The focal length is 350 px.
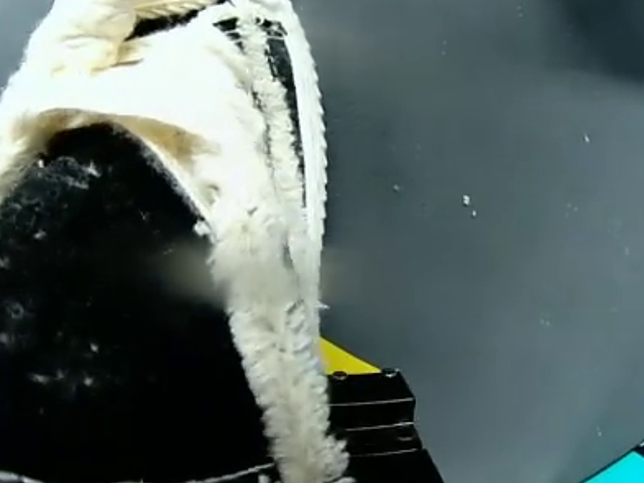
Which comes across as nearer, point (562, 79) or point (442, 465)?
point (562, 79)

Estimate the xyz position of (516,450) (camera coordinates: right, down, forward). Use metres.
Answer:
(0.122, 0.132, 0.162)

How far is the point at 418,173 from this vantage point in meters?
0.135

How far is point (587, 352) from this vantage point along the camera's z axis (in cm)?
15.2

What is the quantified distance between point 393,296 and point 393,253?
0.018 meters

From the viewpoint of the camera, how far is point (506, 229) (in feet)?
0.456

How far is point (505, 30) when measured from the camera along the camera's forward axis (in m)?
0.124

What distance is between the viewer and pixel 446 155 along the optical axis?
13.4cm

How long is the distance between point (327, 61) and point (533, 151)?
0.328 feet

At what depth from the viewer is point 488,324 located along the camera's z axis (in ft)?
0.480

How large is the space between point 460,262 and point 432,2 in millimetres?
116

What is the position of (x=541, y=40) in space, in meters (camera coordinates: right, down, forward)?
(0.110, -0.096, 0.124)

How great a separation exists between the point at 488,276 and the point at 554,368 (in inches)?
3.13

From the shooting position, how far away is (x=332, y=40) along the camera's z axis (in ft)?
0.410

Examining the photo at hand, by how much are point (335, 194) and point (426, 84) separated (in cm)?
6.0

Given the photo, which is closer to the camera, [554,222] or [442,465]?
[554,222]

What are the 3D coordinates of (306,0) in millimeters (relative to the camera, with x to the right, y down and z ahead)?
(-5, -101, 121)

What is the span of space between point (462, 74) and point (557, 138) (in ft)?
0.189

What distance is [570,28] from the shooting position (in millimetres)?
123

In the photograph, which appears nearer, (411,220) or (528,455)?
(411,220)

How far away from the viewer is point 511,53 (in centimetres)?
12.6
